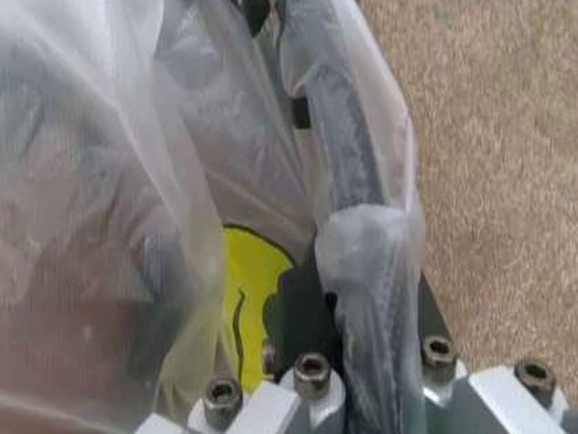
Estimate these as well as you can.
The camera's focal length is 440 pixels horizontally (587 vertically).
Quick one: depth of the point at (503, 242)? Answer: 0.319 metres
Give me the depth of the point at (444, 389). Answer: 0.089 metres
Estimate the distance that separates the point at (569, 192) and the point at (479, 329). Answer: 0.103 metres
